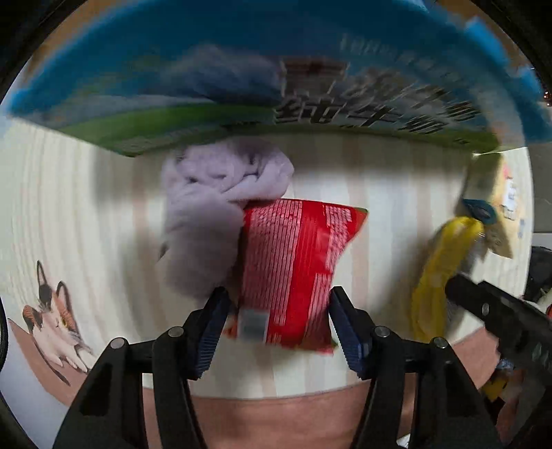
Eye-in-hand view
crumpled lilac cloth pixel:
column 214, row 207
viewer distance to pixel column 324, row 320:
11.1 cm
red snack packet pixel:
column 293, row 269
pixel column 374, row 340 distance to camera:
6.8 cm
